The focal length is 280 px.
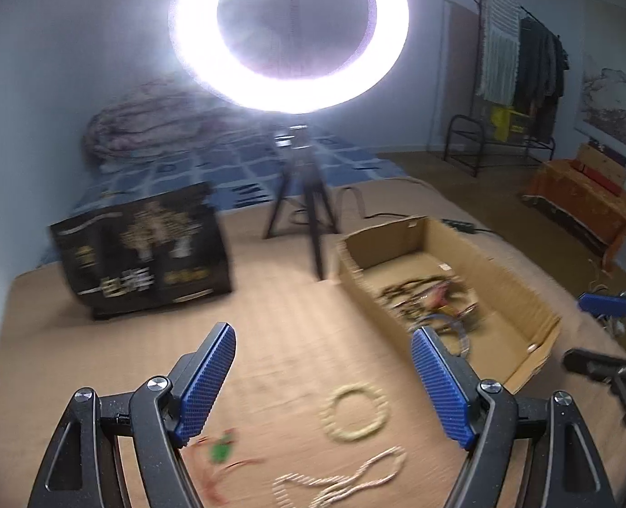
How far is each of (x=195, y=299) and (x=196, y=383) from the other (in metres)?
0.298

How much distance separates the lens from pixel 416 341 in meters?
0.103

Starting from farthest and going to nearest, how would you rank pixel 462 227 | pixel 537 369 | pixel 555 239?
pixel 555 239, pixel 462 227, pixel 537 369

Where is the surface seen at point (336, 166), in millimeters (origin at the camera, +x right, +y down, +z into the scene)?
(67, -250, 767)

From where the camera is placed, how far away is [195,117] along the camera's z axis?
887 mm

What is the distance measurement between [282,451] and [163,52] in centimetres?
149.2

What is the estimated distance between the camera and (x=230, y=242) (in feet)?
1.468

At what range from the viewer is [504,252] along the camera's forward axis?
42.5 centimetres

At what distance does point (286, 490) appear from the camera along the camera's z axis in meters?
0.169

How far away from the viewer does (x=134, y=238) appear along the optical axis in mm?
282

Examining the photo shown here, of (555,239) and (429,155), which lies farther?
(429,155)

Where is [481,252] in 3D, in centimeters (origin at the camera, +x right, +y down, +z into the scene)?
(22.5, -0.2, 32.5)

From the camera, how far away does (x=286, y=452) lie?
0.198 metres

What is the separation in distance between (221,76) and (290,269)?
0.889ft

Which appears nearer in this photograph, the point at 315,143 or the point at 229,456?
the point at 229,456

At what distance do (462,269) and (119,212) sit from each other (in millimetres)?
449

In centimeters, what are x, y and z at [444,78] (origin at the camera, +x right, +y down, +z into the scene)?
(100.4, -136.1, 167.6)

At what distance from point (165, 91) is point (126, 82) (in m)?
0.453

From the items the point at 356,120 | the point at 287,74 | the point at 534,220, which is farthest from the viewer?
the point at 356,120

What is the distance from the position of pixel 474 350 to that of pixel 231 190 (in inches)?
23.50

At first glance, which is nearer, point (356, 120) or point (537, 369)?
point (537, 369)

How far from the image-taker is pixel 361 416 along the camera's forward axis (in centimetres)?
22.6

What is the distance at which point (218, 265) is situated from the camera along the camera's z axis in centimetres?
32.7
